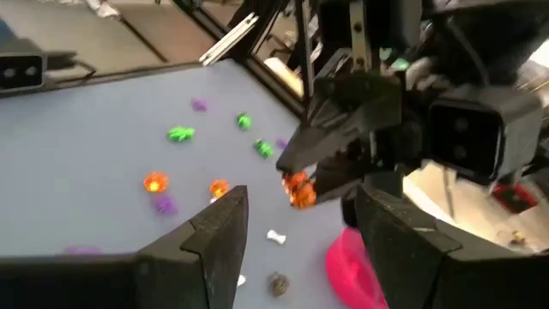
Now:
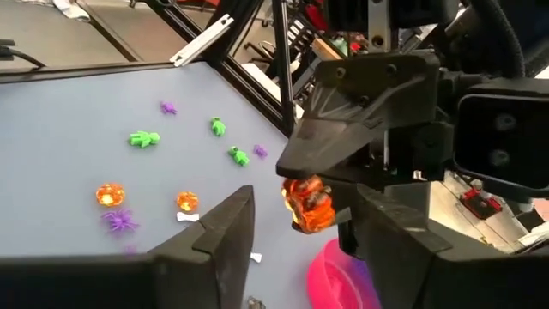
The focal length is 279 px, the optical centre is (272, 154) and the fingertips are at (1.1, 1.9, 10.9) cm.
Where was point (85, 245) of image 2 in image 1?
[138, 224]
